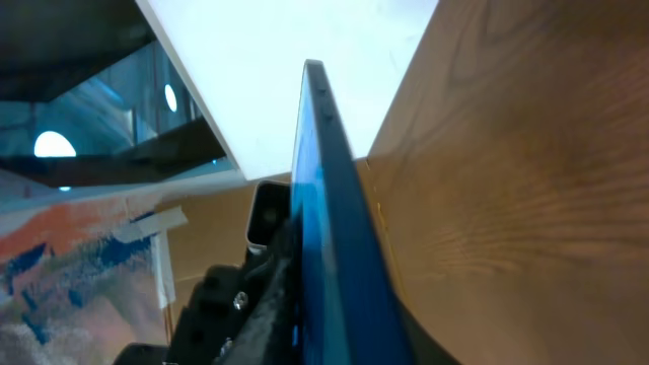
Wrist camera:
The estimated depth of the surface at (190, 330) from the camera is 6 in.
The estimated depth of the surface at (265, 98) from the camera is 23 in.
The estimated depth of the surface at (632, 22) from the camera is 9 in.
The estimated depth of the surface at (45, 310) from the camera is 31 in.
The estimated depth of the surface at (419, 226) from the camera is 26 in.
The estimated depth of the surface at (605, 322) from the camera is 11 in.
